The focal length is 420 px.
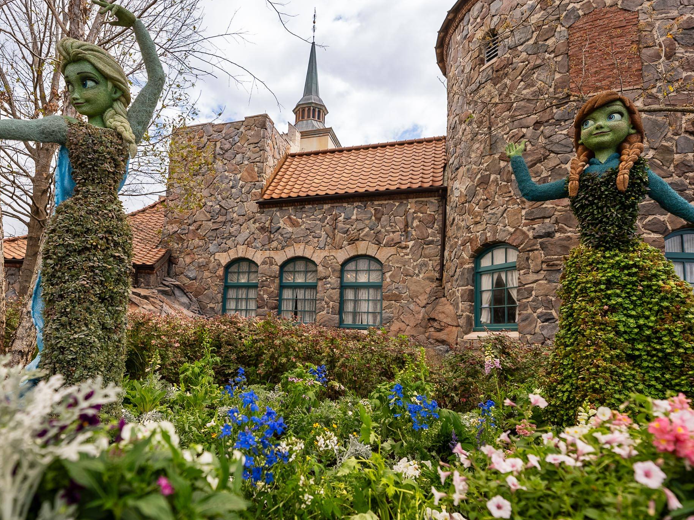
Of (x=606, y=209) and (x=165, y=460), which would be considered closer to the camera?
(x=165, y=460)

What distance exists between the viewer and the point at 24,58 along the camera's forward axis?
7.15 meters

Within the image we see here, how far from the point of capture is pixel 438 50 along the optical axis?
34.2ft

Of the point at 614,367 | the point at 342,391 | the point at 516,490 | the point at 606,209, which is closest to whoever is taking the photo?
the point at 516,490

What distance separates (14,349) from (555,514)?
6.31 m

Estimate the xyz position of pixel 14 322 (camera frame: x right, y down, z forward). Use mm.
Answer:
(-5724, 1086, 7067)

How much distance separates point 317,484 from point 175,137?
986 cm

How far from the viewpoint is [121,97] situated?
11.4ft

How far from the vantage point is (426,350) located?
29.0ft

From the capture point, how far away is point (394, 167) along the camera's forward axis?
11.3 m

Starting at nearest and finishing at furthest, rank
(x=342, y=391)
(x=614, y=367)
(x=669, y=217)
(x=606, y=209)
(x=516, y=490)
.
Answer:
(x=516, y=490), (x=614, y=367), (x=606, y=209), (x=342, y=391), (x=669, y=217)

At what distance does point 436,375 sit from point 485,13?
7301 mm

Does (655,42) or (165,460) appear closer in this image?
(165,460)

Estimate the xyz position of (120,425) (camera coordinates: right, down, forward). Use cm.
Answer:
(-74, 54, 134)

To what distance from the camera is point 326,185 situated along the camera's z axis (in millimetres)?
11134

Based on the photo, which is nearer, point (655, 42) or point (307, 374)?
point (307, 374)

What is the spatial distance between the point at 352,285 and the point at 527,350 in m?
5.05

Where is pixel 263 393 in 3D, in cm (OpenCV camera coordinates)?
(-87, 139, 432)

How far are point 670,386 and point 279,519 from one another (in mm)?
2576

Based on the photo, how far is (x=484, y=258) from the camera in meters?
8.39

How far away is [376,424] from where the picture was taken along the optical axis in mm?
3262

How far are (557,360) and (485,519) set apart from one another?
1.94 m

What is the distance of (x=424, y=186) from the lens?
32.6 ft
